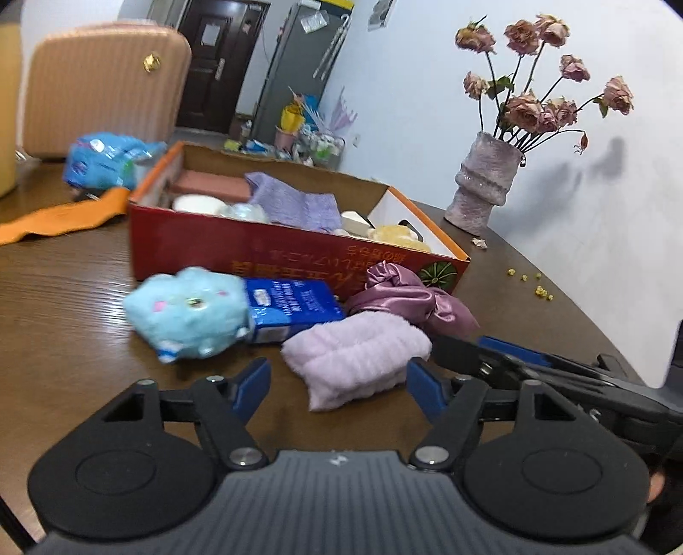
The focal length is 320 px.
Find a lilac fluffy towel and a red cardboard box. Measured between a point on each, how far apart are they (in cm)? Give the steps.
Lilac fluffy towel: pixel (357, 357), depth ≈ 19.7 cm
Red cardboard box: pixel (169, 241), depth ≈ 21.4 cm
Difference in the image plane ≈ 16.0 cm
Depth difference = 21.4 - 19.7 = 1.7 cm
Straight-line distance = sqrt(difference in the image plane^2 + depth difference^2) = sqrt(16.0^2 + 1.7^2) = 16.1 cm
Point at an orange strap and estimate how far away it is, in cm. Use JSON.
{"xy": [84, 218], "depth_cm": 25.7}
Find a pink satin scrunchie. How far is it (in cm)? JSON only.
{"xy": [395, 290], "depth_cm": 25.7}
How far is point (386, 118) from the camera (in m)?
1.546
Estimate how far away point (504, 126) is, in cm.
55.4
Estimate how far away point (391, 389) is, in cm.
23.0
